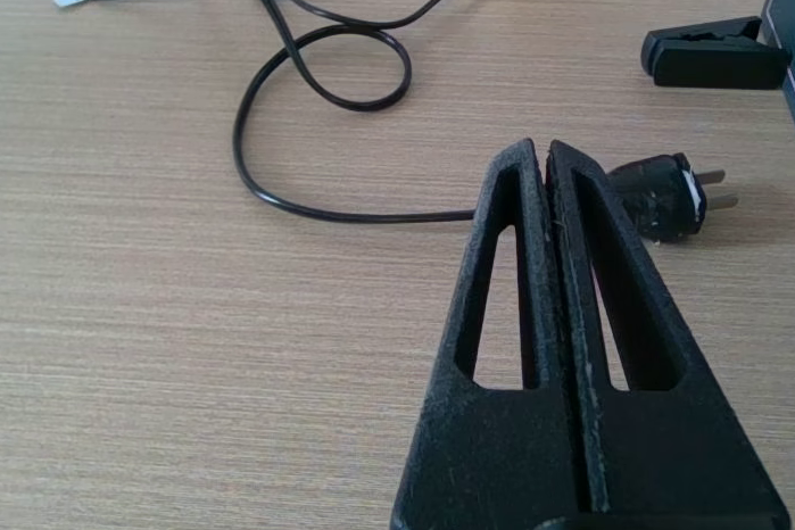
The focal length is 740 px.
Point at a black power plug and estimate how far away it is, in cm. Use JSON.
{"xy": [656, 183], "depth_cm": 26.7}
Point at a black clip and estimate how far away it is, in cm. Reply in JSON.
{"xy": [707, 55], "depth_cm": 33.6}
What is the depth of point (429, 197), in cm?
29.4
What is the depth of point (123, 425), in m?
0.22
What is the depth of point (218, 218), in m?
0.28
